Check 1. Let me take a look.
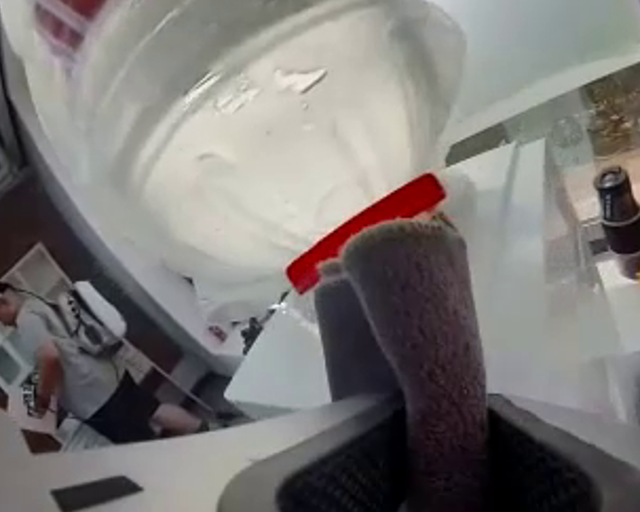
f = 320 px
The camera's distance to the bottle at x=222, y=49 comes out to 134 millimeters.
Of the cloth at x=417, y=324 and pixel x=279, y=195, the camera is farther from pixel x=279, y=195.
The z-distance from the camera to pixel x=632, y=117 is 406 millimeters.
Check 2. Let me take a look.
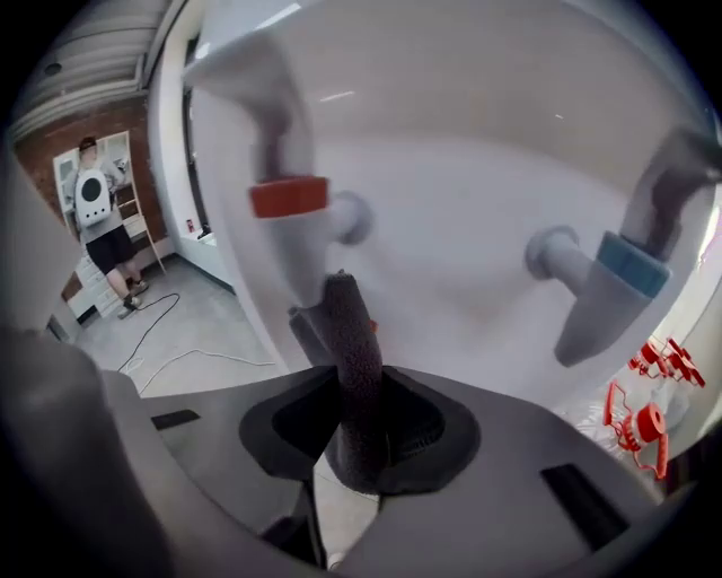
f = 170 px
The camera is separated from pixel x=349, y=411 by 86 millimeters.
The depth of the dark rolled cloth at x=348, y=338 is 92 millimeters.
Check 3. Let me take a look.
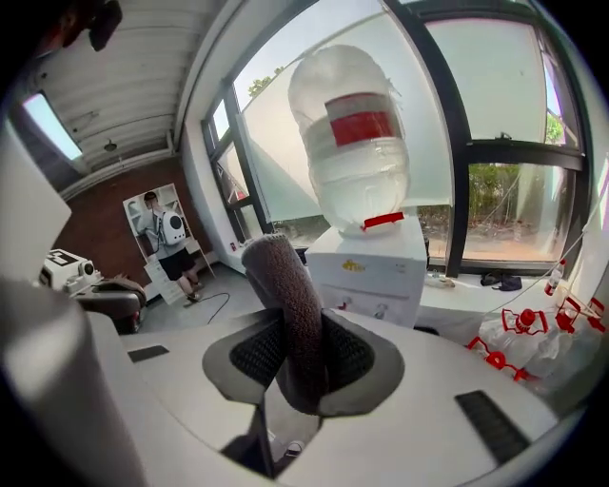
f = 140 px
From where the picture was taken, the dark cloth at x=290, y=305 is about 84 millimeters away.
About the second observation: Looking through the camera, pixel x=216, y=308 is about 967 millimeters away.
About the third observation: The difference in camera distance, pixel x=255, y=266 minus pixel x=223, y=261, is -2575 millimeters.
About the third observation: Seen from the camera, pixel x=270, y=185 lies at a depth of 1413 millimeters.
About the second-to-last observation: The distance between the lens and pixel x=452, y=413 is 53 millimeters.
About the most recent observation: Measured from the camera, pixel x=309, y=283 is 92 millimeters away.
